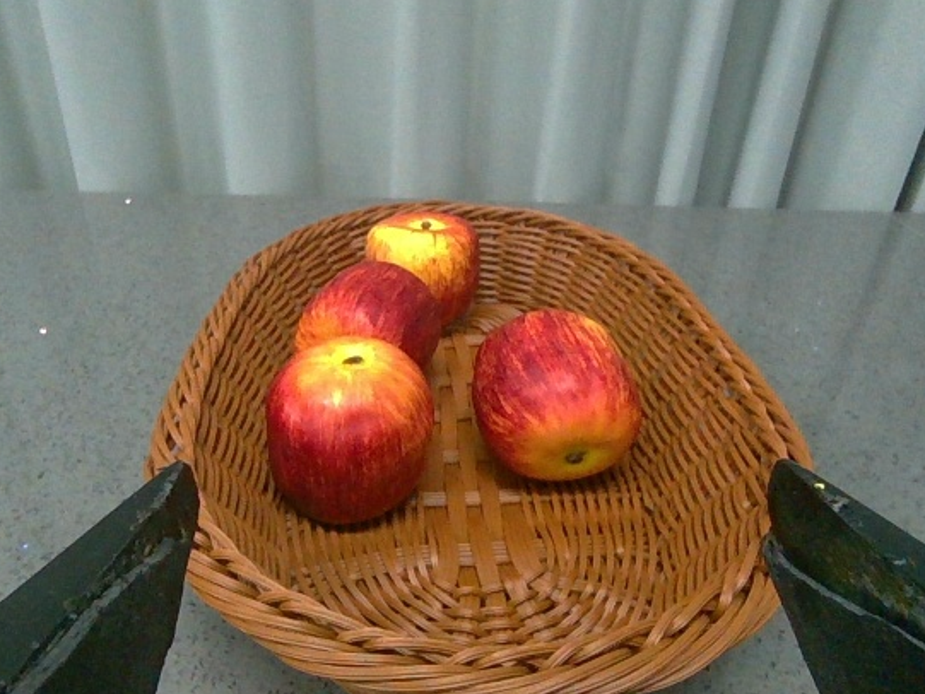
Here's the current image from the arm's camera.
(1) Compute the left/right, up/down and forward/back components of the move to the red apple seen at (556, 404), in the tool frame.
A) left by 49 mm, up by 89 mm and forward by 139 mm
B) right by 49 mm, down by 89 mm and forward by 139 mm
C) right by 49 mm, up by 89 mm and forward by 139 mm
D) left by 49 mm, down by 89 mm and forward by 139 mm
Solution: B
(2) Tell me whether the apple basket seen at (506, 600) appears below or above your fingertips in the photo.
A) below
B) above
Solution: A
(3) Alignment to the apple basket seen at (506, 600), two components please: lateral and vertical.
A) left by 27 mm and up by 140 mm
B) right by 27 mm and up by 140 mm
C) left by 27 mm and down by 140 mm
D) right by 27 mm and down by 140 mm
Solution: D
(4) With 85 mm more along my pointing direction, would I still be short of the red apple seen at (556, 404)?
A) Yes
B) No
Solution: A
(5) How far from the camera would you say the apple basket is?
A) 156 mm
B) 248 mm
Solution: B
